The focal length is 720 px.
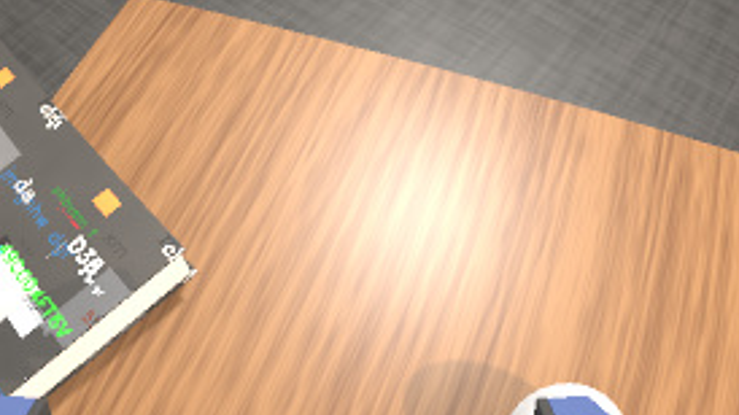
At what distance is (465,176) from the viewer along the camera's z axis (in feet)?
0.945

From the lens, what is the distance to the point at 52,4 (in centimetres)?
35.3

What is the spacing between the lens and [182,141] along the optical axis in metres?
0.301

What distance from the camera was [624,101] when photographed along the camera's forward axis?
30.7 centimetres

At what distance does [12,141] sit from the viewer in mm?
279
